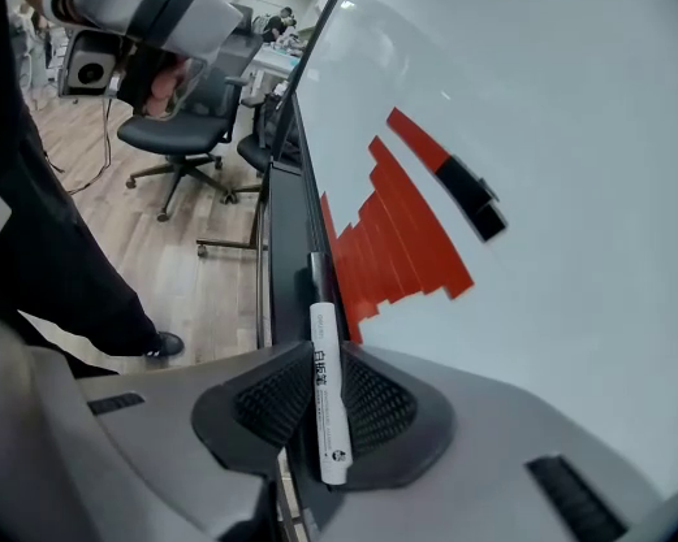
**Question:** How far off is the whiteboard marker at (329, 419) from whoever took this picture? Answer in inches.
**Answer:** About 4 in

**Question:** Work out how far the spot at pixel (228, 258) is from the camera's viewpoint. Answer in inches.
**Answer:** About 38 in

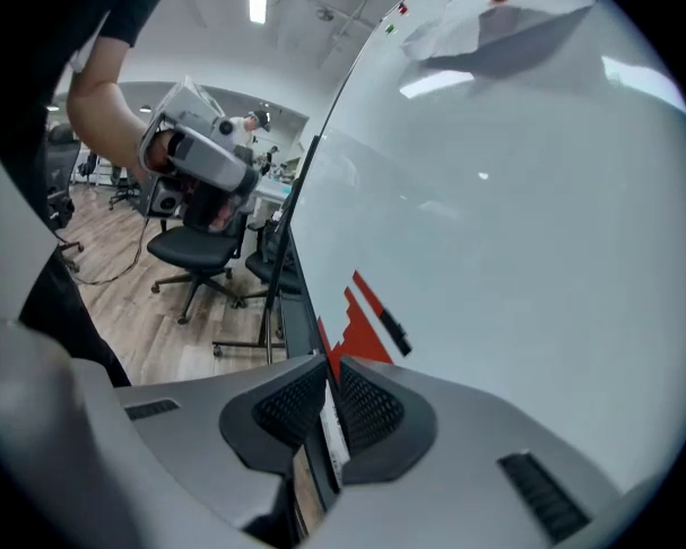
**Question:** How far off is the slim whiteboard marker at (333, 421) from whoever took this picture? Answer in inches.
**Answer:** About 5 in

**Question:** Work out how far the spot at pixel (372, 234) is from the camera's viewpoint. Answer in inches.
**Answer:** About 6 in

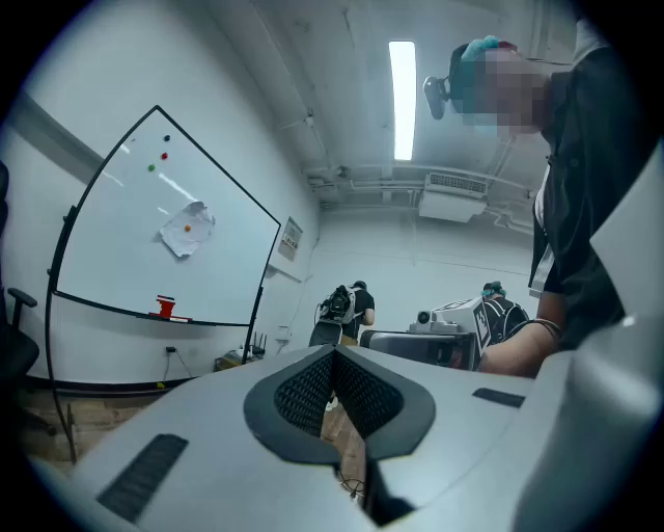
**Question:** How far off is the crumpled paper at (188, 232) from whoever took this picture? Answer in inches.
**Answer:** About 25 in

**Question:** Work out how far the spot at pixel (393, 291) is from the camera's viewpoint. Answer in inches.
**Answer:** About 93 in

